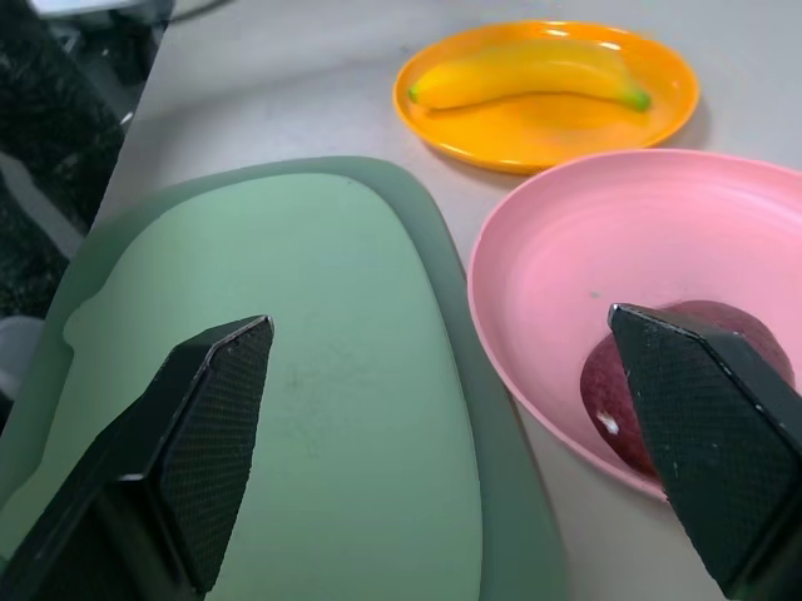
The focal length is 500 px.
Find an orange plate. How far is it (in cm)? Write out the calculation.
Location: (521, 134)
Edge pixels: (406, 122), (683, 60)
Apparent size = √((683 − 406)² + (122 − 60)²) = 284 px
True size ≈ 20.1 cm
Depth = focal length × true size ÷ apparent size = 500 × 20.1 ÷ 284 = 35.4 cm
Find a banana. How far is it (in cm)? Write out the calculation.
Location: (530, 65)
Edge pixels: (425, 73), (631, 76)
Apparent size = √((631 − 425)² + (76 − 73)²) = 206 px
True size ≈ 14.7 cm
Depth = focal length × true size ÷ apparent size = 500 × 14.7 ÷ 206 = 35.7 cm
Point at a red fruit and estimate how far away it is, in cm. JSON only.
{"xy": [603, 381], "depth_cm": 19.5}
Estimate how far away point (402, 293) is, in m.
0.251
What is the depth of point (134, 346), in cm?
24.6
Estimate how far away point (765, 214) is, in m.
0.264
